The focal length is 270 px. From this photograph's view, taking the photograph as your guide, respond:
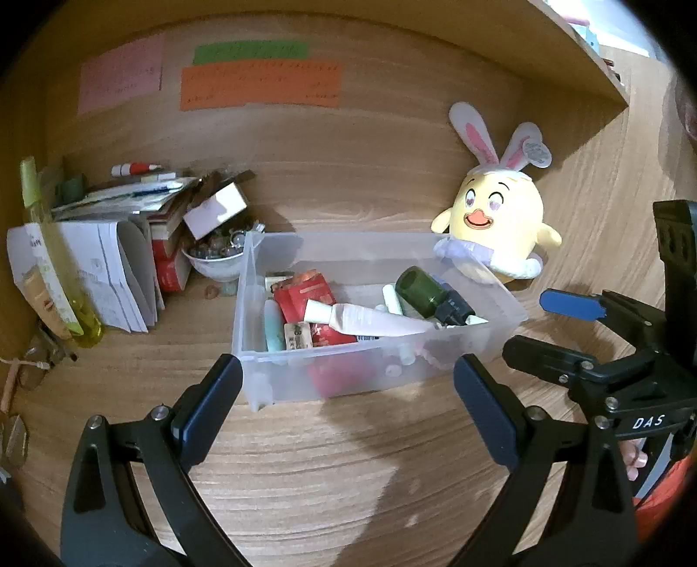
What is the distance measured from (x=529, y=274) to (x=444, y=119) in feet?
0.839

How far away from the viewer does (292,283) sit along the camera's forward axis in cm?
27.5

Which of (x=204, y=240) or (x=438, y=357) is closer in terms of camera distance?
(x=438, y=357)

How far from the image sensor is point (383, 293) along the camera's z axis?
0.317 metres

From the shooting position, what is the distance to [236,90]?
0.807 ft

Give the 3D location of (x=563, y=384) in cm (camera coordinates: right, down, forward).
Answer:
(10.0, 4.7, 8.8)

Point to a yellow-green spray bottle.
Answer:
(48, 253)

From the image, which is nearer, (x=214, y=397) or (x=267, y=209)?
(x=214, y=397)

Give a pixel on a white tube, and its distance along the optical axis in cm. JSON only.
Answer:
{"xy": [366, 320], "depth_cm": 25.3}

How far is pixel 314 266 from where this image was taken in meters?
0.309

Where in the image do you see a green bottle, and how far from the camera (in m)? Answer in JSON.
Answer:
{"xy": [425, 288], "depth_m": 0.293}

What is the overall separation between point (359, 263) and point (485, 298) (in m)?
0.155

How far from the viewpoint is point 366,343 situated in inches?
6.80

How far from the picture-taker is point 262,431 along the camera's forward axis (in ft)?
0.590

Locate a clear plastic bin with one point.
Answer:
(279, 380)

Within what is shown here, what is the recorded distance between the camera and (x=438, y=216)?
0.427 meters

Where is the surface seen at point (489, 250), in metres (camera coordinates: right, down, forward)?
(0.178, -0.040, 0.305)

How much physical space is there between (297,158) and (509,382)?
14.72 inches

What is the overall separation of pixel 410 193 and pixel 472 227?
0.116m

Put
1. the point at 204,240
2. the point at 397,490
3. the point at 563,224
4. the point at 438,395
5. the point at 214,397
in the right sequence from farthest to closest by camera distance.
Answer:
the point at 563,224 > the point at 204,240 > the point at 438,395 > the point at 397,490 > the point at 214,397

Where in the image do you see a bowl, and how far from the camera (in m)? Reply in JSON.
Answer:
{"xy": [216, 257], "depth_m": 0.269}

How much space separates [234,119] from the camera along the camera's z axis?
26.8 cm
